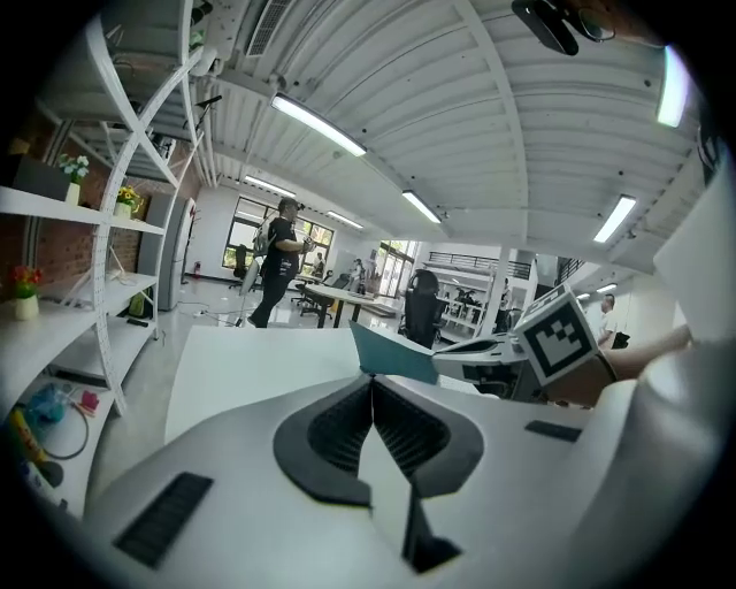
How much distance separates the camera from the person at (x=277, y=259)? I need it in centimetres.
The person at (x=277, y=259) sits about 163.8 centimetres away.
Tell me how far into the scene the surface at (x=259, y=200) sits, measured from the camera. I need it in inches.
Around 169.6 inches.
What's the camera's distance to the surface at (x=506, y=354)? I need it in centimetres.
The surface at (x=506, y=354) sits about 16.0 centimetres away.
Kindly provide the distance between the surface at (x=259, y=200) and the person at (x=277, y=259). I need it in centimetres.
approx 427.3 centimetres
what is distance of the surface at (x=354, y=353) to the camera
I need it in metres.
Its depth is about 0.525 metres.
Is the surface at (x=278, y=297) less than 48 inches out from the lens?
No.
